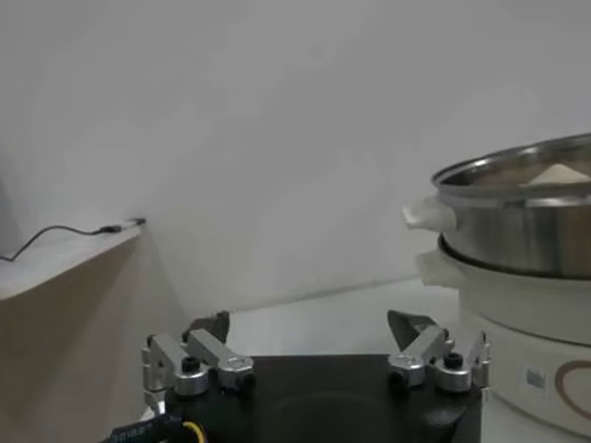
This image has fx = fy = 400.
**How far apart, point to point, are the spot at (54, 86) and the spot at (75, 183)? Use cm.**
18.5cm

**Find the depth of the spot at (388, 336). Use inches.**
22.2in

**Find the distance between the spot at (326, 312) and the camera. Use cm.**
68.3cm

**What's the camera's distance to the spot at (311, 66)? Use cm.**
68.8cm

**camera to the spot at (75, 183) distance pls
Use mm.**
769mm

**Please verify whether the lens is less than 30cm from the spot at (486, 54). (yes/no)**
No

